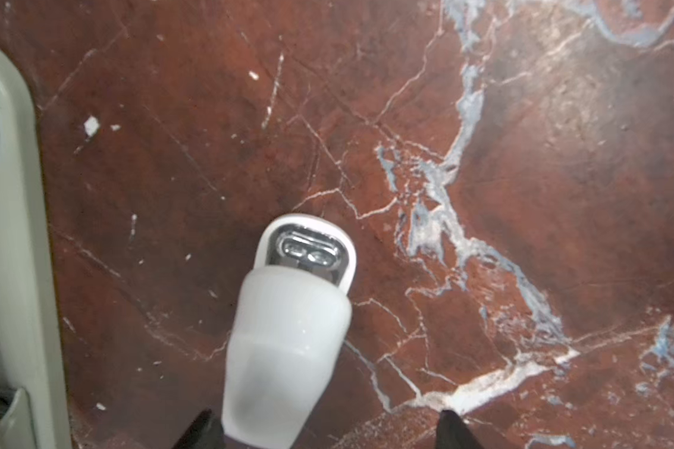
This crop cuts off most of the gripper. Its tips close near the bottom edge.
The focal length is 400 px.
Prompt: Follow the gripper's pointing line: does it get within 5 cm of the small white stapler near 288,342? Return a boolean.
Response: True

